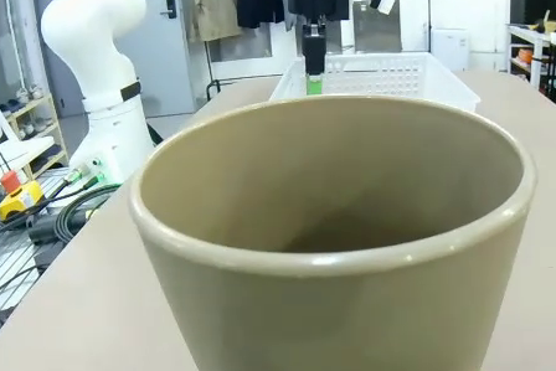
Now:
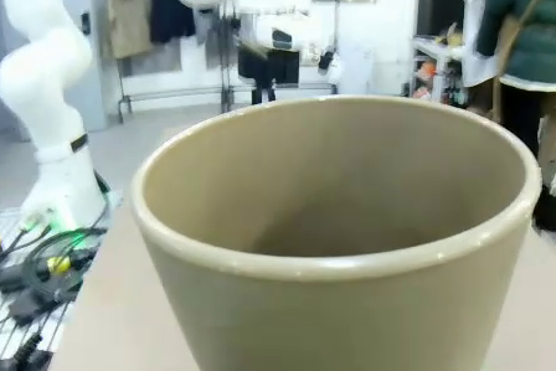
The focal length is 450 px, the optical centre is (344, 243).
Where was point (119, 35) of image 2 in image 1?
[206, 19]
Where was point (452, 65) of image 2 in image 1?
[550, 50]
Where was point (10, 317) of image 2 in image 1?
[35, 267]
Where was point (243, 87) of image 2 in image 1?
[335, 74]
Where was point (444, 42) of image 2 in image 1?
[541, 29]
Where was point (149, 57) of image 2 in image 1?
[239, 43]
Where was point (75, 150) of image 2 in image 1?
[125, 99]
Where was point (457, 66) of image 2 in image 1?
[555, 51]
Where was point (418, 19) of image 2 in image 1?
[512, 7]
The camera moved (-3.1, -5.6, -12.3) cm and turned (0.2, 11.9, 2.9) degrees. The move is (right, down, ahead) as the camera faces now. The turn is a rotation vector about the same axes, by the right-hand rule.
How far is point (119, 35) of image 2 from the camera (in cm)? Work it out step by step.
Match in image 1: (206, 19)
Lens distortion: too large to triangulate
Estimated depth ≈ 302.9 cm
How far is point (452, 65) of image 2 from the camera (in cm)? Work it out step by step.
Match in image 1: (550, 50)
Lens distortion: too large to triangulate
Estimated depth ≈ 272.3 cm
